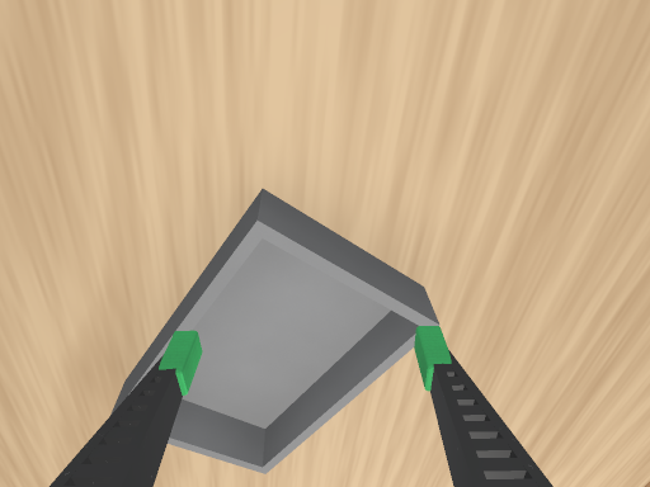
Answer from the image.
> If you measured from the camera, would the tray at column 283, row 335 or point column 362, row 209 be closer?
Looks like point column 362, row 209.
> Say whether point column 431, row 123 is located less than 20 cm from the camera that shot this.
yes
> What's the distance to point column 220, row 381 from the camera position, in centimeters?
The depth is 24.1 cm.
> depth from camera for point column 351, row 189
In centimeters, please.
Looks like 18.1 cm.
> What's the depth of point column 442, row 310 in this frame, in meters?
Maybe 0.224 m.
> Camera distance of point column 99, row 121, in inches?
I'd estimate 6.2 in.
